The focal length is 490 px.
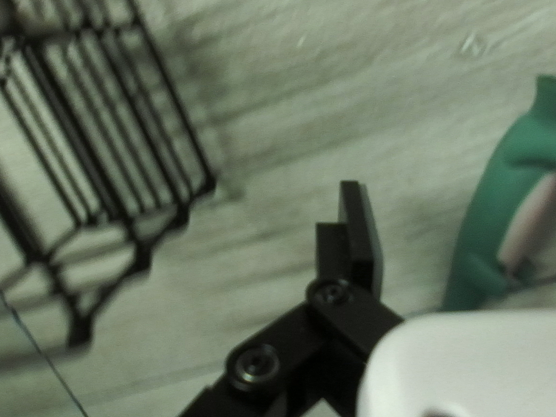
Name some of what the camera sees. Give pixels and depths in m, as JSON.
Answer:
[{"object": "curvy green toothbrush", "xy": [495, 195], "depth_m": 0.156}]

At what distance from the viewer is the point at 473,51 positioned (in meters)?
0.153

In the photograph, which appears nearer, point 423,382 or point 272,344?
point 423,382

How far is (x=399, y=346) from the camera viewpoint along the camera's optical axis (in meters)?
0.077

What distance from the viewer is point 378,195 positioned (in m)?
0.177

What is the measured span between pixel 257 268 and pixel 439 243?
0.232 feet

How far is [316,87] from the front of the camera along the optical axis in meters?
0.166

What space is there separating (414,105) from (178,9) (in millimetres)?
85

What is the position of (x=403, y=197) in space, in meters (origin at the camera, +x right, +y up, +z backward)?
(0.045, 0.004, -0.176)

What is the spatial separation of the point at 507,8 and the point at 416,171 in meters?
0.058

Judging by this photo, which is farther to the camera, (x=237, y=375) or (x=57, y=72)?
(x=57, y=72)

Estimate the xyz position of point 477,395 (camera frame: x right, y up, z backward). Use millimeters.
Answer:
(28, -26, -68)

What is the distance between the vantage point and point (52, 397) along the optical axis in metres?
0.247

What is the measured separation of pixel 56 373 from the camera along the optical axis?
0.241 metres

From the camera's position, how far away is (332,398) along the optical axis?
0.362 feet

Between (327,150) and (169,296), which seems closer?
(327,150)

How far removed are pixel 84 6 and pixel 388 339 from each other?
0.503 ft

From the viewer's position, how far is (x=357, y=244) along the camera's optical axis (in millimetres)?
115
